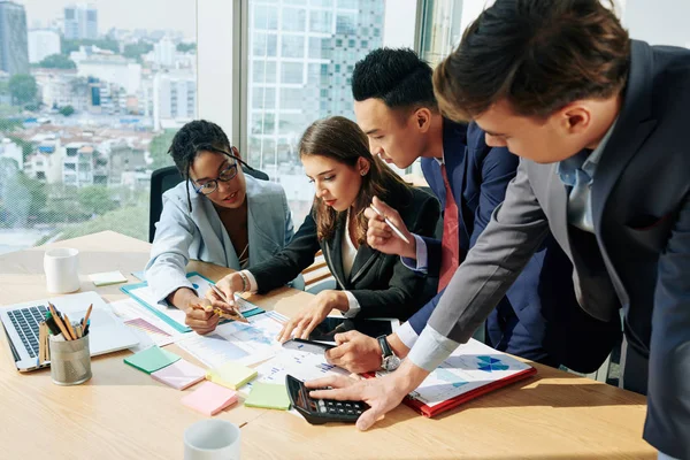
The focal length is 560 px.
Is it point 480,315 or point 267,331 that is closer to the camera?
point 480,315

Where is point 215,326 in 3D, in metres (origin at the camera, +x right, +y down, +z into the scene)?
(-0.33, 0.25, 1.44)

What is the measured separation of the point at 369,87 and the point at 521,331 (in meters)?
0.77

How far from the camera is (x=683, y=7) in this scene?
8.54ft

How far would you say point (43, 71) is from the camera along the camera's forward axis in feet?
8.16

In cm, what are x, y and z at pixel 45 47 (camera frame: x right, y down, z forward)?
(-132, -80, 246)

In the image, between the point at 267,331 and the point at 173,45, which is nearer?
the point at 267,331

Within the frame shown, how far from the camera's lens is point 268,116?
10.8ft

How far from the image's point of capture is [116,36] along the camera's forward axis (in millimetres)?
2742

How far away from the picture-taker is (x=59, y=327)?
1.15m

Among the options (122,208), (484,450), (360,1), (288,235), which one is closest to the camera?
(484,450)

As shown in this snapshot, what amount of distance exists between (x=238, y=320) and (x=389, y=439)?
63 centimetres

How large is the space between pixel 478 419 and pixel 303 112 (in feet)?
8.59

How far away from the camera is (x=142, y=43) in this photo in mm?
2844

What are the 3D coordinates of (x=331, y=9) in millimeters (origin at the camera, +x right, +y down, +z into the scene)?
(-79, -1320, 3359)

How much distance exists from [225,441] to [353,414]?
279mm

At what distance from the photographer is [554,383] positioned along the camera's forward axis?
1232 millimetres

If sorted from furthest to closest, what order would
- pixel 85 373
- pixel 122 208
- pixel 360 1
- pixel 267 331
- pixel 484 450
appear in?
pixel 360 1
pixel 122 208
pixel 267 331
pixel 85 373
pixel 484 450

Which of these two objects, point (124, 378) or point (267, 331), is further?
point (267, 331)

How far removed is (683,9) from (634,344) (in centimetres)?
220

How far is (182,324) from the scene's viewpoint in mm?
1465

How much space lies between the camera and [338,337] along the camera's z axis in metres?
1.26

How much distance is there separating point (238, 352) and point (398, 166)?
682 mm
